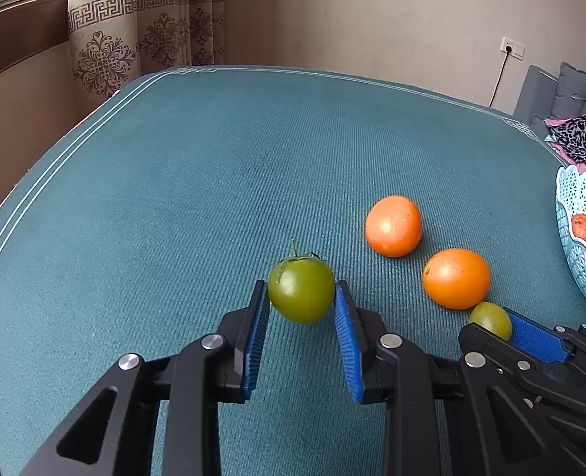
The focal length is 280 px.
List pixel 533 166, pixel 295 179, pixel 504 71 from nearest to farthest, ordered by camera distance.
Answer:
pixel 295 179
pixel 533 166
pixel 504 71

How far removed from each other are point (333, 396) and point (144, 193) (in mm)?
190

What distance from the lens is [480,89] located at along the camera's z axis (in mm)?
1155

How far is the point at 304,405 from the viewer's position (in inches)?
4.59

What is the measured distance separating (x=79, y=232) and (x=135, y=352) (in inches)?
4.25

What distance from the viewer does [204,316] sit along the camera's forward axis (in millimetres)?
141

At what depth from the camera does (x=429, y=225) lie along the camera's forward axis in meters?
0.198

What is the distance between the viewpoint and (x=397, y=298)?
157 mm

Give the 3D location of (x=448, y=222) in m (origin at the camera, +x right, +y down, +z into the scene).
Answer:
(0.126, -0.011, 0.202)

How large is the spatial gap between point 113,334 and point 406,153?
293 millimetres

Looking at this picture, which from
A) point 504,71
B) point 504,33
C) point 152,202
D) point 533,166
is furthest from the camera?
point 504,71

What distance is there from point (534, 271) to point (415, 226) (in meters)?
0.137

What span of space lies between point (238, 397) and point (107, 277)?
129 millimetres

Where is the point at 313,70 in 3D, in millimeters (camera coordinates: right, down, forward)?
(35, -294, 430)

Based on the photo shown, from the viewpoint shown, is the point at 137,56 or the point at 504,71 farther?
the point at 504,71

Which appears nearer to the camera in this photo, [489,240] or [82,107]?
[489,240]

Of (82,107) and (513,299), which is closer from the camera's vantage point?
(513,299)

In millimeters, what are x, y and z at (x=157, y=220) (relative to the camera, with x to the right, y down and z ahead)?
(-95, -11, 180)

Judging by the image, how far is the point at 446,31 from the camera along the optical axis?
3.152 feet

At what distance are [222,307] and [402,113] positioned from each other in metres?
0.336

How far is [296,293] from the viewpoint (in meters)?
0.112

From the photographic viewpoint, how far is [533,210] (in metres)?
0.225

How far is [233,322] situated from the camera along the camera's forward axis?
9.6 cm
